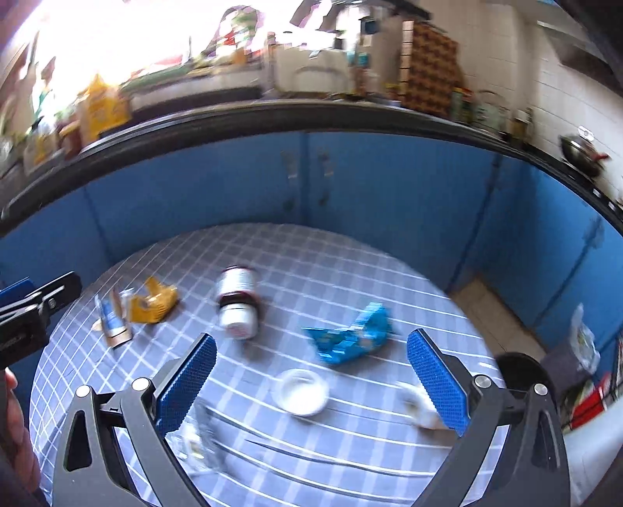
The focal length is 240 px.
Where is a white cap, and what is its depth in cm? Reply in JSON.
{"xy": [238, 319], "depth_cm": 20.0}
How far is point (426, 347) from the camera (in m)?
0.09
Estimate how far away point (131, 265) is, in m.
0.30
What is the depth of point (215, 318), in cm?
23.9
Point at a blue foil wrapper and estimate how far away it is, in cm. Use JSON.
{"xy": [338, 345], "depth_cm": 19.8}
